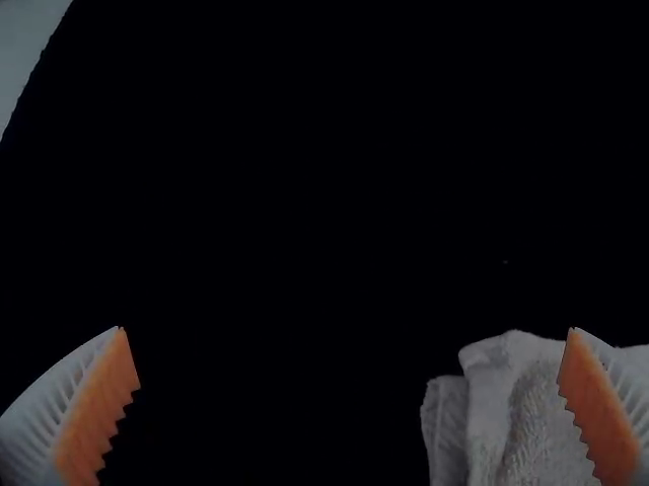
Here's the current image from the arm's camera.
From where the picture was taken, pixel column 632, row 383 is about 9.1cm away.
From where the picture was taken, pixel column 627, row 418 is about 8.4cm away.
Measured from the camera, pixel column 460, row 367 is 24.8cm away.
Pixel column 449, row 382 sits 23.1cm from the camera.
